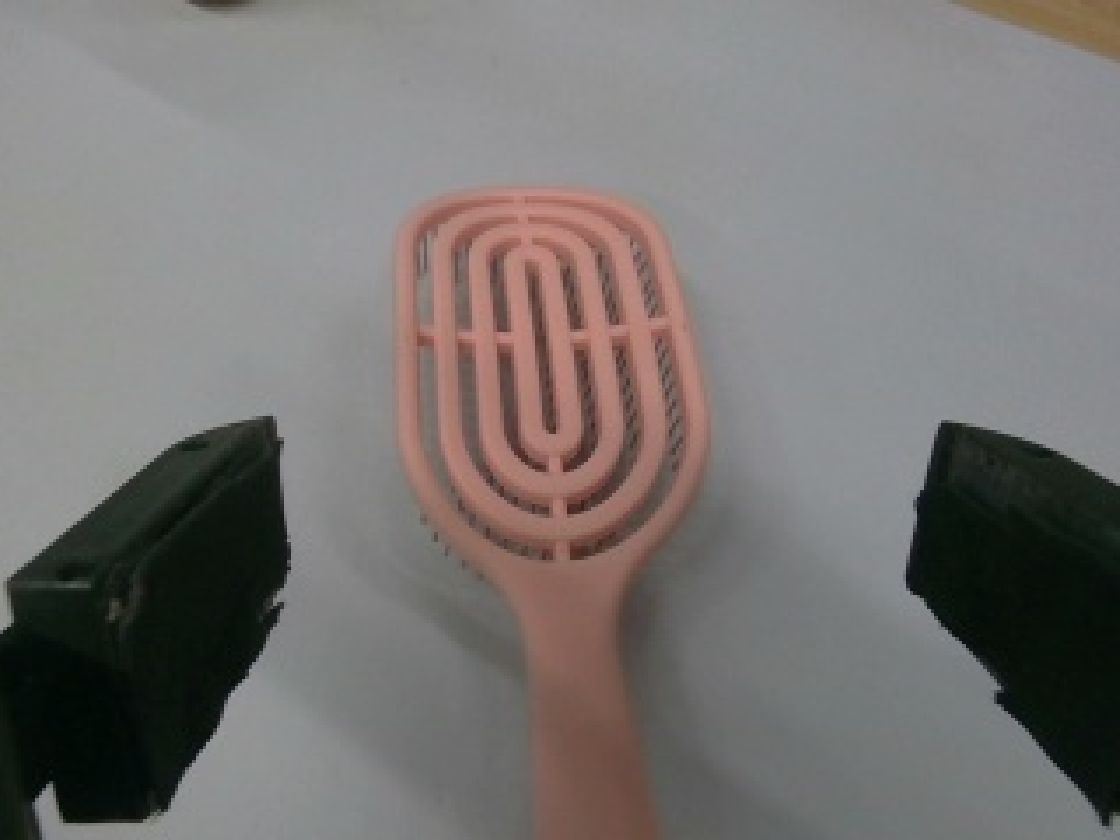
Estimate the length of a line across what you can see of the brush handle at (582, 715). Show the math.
Actual span ≈ 2.0 cm
Edge pixels: (534, 719), (632, 711)
Span in the image = √((632 − 534)² + (719 − 711)²) = 98 px
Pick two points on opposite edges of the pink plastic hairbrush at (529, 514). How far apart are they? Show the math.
Actual span ≈ 5.9 cm
Edge pixels: (425, 514), (684, 514)
Span in the image = 684 − 425 = 259 px
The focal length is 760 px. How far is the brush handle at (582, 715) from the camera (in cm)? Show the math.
Distance = focal length × actual span / span in the image = 760 × 2.0 / 98 = 15.5 cm
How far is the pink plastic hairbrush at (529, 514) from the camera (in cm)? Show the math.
Distance = focal length × actual span / span in the image = 760 × 5.9 / 259 = 17.3 cm
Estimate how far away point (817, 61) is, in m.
0.295
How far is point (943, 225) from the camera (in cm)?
25.5
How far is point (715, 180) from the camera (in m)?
0.262
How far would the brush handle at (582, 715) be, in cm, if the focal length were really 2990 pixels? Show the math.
Distance = focal length × actual span / span in the image = 2990 × 2.0 / 98 = 61.0 cm
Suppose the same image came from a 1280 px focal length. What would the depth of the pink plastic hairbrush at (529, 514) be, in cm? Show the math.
Distance = focal length × actual span / span in the image = 1280 × 5.9 / 259 = 29.2 cm
